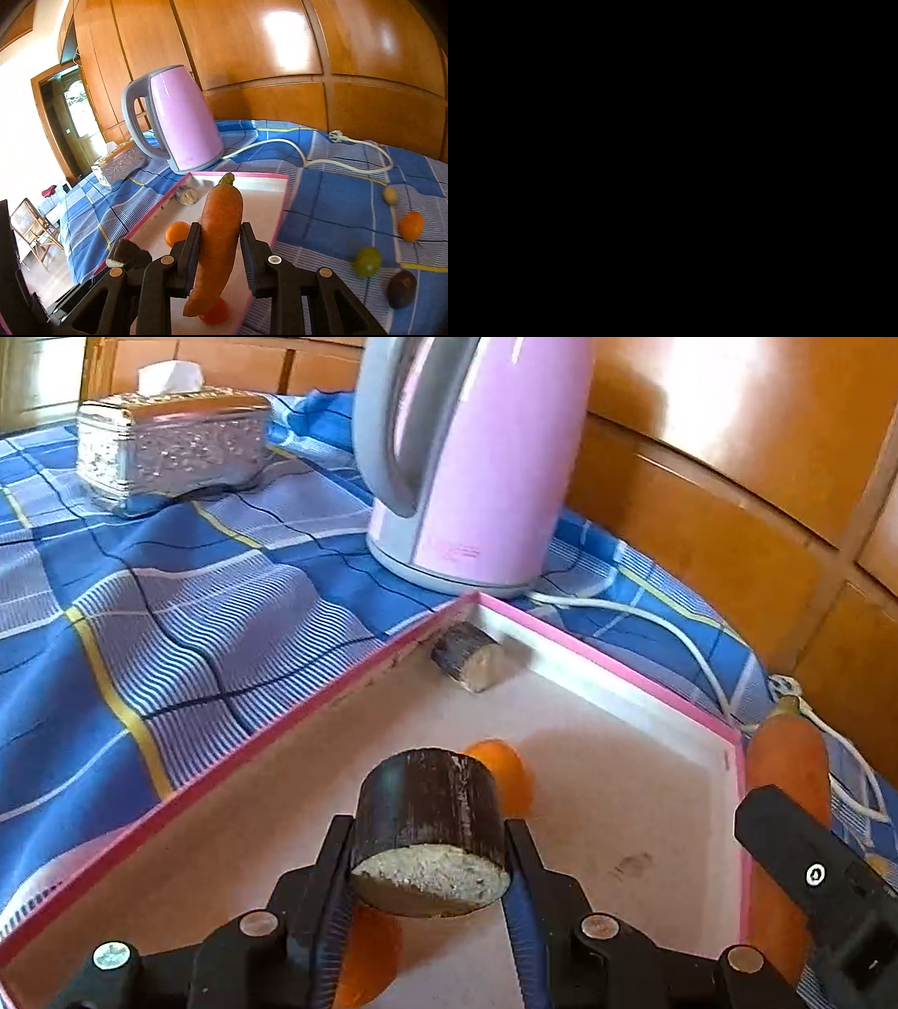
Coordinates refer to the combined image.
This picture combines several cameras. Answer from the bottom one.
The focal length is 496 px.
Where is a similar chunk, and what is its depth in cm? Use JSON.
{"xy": [468, 657], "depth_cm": 24.4}
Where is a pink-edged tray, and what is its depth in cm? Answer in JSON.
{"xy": [600, 663], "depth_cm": 27.9}
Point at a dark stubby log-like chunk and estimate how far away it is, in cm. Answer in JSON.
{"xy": [428, 832], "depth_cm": 9.3}
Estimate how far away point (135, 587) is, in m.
0.25
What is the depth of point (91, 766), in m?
0.15
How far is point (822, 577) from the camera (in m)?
0.36
